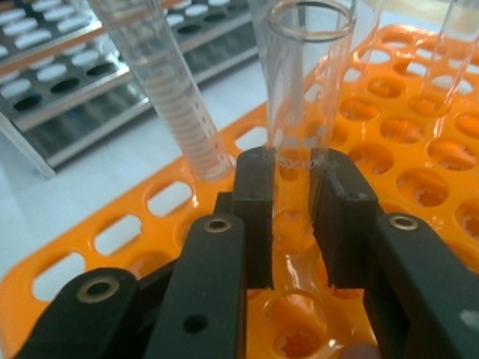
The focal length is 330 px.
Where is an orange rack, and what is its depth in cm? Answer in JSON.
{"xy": [476, 168], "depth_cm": 12.1}
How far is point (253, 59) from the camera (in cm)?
27.9
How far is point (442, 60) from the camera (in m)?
0.131
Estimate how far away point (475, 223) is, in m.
0.109
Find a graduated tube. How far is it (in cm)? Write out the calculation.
Location: (449, 68)
Opposite edges: (435, 46), (469, 61)
Span in the image = √((469 − 435)² + (61 − 46)²) = 37 px
Actual span ≈ 1.5 cm
Depth = focal length × actual span ÷ span in the image = 330 × 1.5 ÷ 37 = 13.4 cm
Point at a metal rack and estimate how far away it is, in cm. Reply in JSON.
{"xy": [6, 74], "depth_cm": 16.5}
